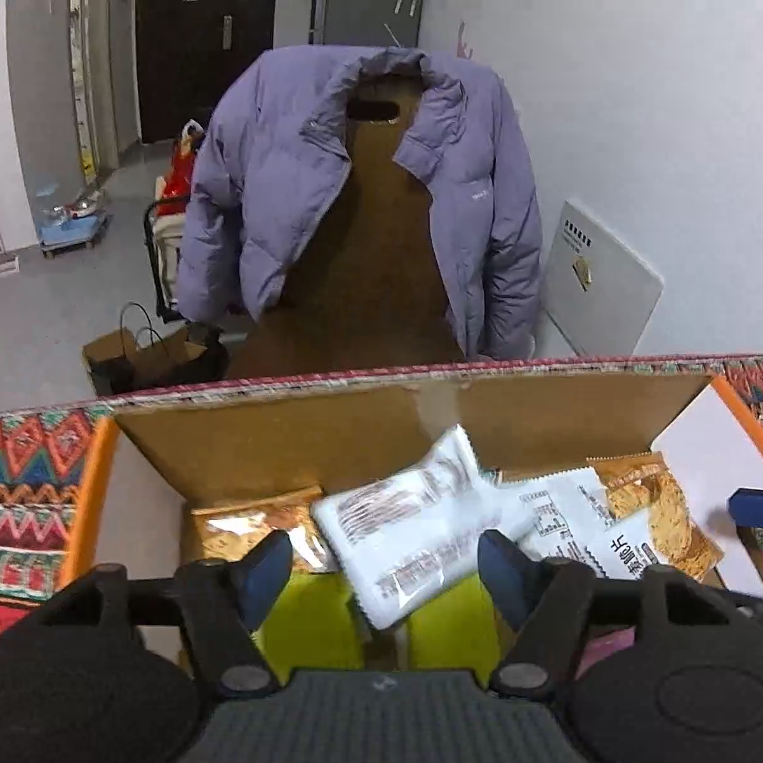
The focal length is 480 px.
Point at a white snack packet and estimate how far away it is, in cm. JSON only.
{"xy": [402, 534], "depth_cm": 18.8}
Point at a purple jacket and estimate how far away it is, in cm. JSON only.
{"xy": [275, 130], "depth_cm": 66.3}
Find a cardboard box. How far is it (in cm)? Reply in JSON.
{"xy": [159, 462], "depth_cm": 19.8}
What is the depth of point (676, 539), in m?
0.203
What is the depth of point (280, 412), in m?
0.196
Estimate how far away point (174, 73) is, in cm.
287.4
